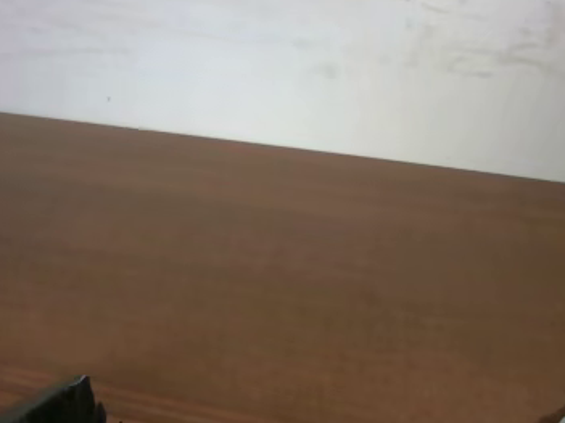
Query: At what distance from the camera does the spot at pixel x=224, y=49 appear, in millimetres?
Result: 597 millimetres from the camera.
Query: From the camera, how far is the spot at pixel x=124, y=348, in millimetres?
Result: Maybe 340 millimetres.
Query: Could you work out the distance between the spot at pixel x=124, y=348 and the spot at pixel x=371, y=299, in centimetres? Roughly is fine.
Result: That's roughly 17 centimetres.
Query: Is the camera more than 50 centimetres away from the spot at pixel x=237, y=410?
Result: no
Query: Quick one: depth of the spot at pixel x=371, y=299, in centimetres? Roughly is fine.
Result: It's 39 centimetres away.
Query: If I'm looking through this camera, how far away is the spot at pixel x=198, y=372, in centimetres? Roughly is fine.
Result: It's about 32 centimetres away.
